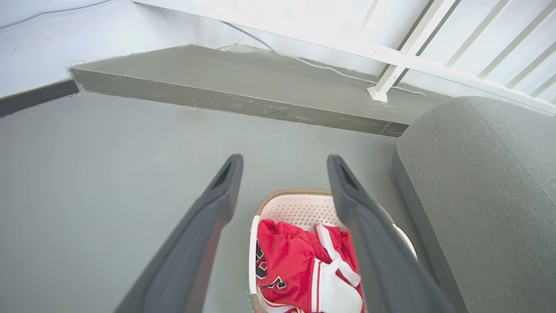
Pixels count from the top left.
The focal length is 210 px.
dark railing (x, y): Dark railing not visible
